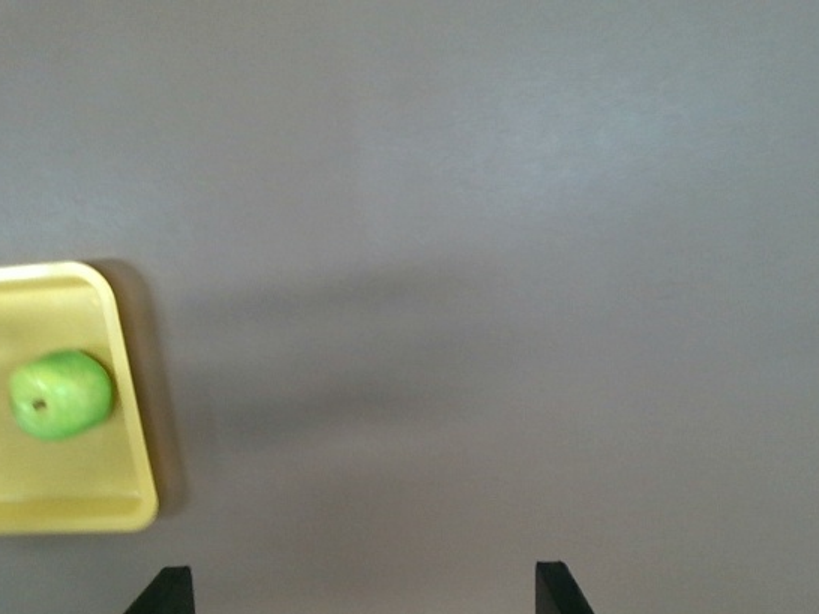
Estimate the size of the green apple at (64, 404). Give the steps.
Real span: about 7.4 cm
Opposite edges: (47, 354), (74, 434)
Span in pixels = sqrt((74 - 47)^2 + (434 - 354)^2) = 84 px
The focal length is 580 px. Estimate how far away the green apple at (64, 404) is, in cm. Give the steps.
Depth = focal length * real span / span in pixels = 580 * 7.4 / 84 = 51.1 cm
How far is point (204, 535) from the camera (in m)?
0.595
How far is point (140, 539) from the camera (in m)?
0.606
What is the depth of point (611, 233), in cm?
47.5
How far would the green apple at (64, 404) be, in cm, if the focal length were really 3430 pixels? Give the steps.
Depth = focal length * real span / span in pixels = 3430 * 7.4 / 84 = 302.2 cm
